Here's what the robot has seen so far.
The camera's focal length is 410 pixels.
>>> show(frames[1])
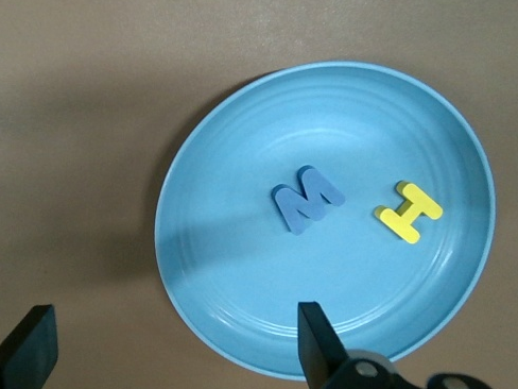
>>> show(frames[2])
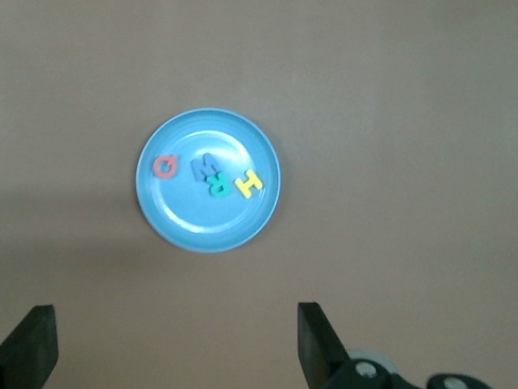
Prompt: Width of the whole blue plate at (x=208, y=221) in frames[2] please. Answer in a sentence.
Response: Measured across, the whole blue plate at (x=208, y=221) in frames[2] comes to 7.9in.

